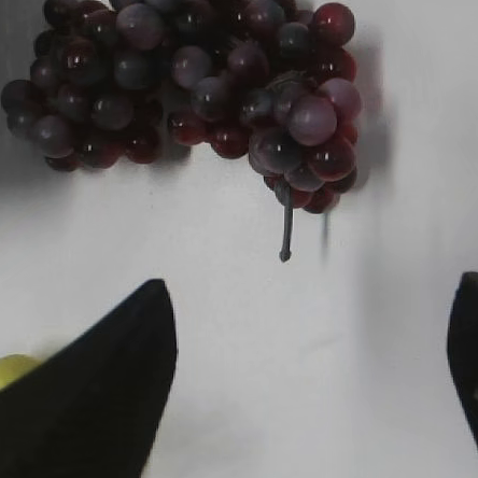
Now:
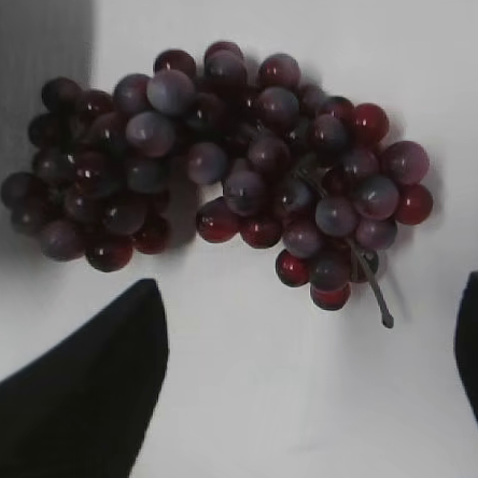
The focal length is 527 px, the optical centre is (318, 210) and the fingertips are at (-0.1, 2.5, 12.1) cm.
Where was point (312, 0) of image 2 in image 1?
out of view
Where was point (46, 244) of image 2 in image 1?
[39, 141]
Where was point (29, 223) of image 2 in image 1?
[24, 124]
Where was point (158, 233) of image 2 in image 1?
[148, 143]
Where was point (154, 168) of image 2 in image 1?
[142, 66]
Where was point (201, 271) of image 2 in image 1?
[191, 184]
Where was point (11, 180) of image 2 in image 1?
[9, 86]
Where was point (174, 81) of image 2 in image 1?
out of view
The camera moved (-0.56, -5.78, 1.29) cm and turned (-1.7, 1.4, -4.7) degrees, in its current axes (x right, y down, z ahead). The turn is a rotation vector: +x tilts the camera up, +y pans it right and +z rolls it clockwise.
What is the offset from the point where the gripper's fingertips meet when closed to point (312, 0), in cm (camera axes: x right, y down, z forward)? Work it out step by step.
In image 1: out of view, so can't triangulate
Depth by eye ≈ 24.5 cm
Right of the camera = (x − centre x) × depth / focal length = (312 − 318) × 24.5 / 527 = -0.3 cm
Down from the camera = (y − centre y) × depth / focal length = (0 − 210) × 24.5 / 527 = -9.8 cm
From the fingertips = (right, down, depth) − fingertips = (-0.3, -9.8, 24.5) − (-0.1, 2.5, 12.1) = (-0.2, -12.3, 12.4) cm
Between the fingers? no
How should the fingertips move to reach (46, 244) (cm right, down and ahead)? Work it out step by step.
In image 1: (39, 141)
Lens distortion: small
Without the rotation = (39, 141) rotated by (1.7, -1.4, 4.7) degrees = (28, 100)
Parallax in y = 100 − 244 = -144 px
Pixels from centre = 100 − 210 = -110 px
Depth = (focal length × move down − pixels from centre × move ahead) / parallax = (527 × (-5.78) − (-110) × 1.29) / (-144) = (-3046.06 − (-141.9)) / (-144) = -2904.16 / (-144) = 20.2 cm
Right of the camera = (x − centre x) × depth / focal length = (46 − 318) × 20.2 / 527 = -10.4 cm
Down from the camera = (y − centre y) × depth / focal length = (244 − 210) × 20.2 / 527 = 1.3 cm
From the fingertips = (right, down, depth) − fingertips = (-10.4, 1.3, 20.2) − (-0.1, 2.5, 12.1) = (-10.3, -1.2, 8.1) cm
Between the fingers? no
